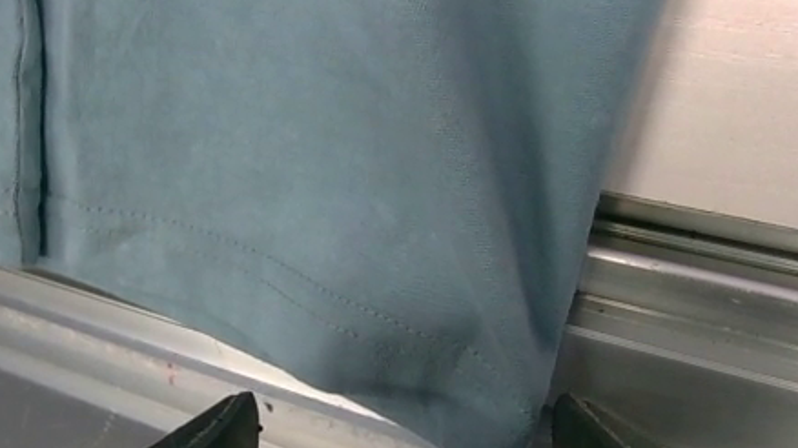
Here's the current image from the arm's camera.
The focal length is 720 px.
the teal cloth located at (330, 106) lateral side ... left
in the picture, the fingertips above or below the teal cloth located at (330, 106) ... below
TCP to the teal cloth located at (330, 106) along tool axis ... 2 inches
